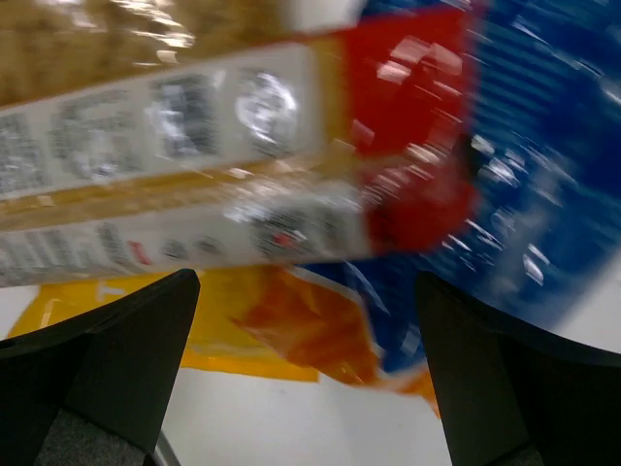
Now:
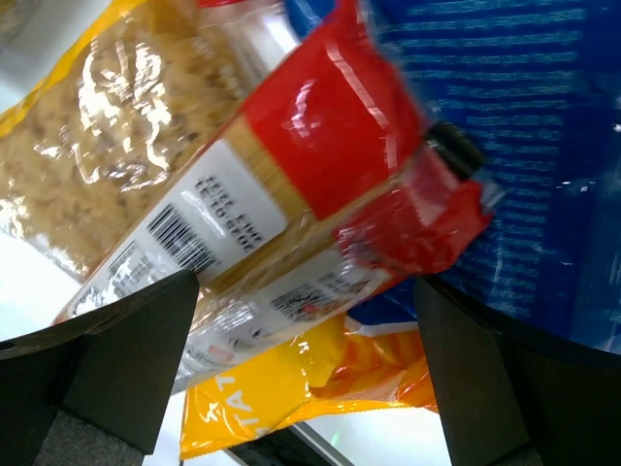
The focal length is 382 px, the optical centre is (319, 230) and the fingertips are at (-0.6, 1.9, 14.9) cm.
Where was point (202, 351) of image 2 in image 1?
[121, 243]
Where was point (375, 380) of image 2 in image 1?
[286, 324]
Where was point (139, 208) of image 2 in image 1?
[128, 59]
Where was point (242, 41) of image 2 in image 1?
out of view
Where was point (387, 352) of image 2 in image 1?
[310, 300]
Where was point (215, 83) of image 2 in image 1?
out of view
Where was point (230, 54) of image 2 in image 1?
out of view
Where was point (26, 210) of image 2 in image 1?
out of view
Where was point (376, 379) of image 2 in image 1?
[288, 324]
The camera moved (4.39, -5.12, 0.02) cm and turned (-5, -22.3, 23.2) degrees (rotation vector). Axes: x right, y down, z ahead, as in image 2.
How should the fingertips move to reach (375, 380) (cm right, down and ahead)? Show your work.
Match in image 1: (286, 324)
Lens distortion: small
Corrected for the turn = (286, 324) rotated by (5, 22.3, -23.2) degrees = (469, 269)
Disparity in y = 269 - 380 = -111 px
Pixels from centre = 269 - 230 = 39 px
Depth = (focal length * move down - pixels from centre * move ahead) / disparity = (382 * (-5.12) - 39 * 0.02) / (-111) = (-1955.84 - 0.78) / (-111) = -1956.62 / (-111) = 17.6 cm
Right of the camera = (x - centre x) * depth / focal length = (375 - 319) * 17.6 / 382 = 2.6 cm
Down from the camera = (y - centre y) * depth / focal length = (380 - 230) * 17.6 / 382 = 6.9 cm
From the fingertips = (right, down, depth) - fingertips = (2.6, 6.9, 17.6) - (-0.6, 1.9, 14.9) = (3.2, 5.0, 2.7) cm
Between the fingers? no
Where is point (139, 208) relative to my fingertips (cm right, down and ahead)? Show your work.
Match in image 1: (128, 59)
Lens distortion: small
Corrected for the turn = (128, 59) rotated by (5, 22.3, -23.2) degrees = (233, 97)
Disparity in y = 97 - 208 = -111 px
Pixels from centre = 97 - 230 = -133 px
Depth = (focal length * move down - pixels from centre * move ahead) / disparity = (382 * (-5.12) - (-133) * 0.02) / (-111) = (-1955.84 - (-2.66)) / (-111) = -1953.18 / (-111) = 17.6 cm
Right of the camera = (x - centre x) * depth / focal length = (139 - 319) * 17.6 / 382 = -8.3 cm
Down from the camera = (y - centre y) * depth / focal length = (208 - 230) * 17.6 / 382 = -1.0 cm
From the fingertips = (right, down, depth) - fingertips = (-8.3, -1.0, 17.6) - (-0.6, 1.9, 14.9) = (-7.7, -2.9, 2.7) cm
Between the fingers? no
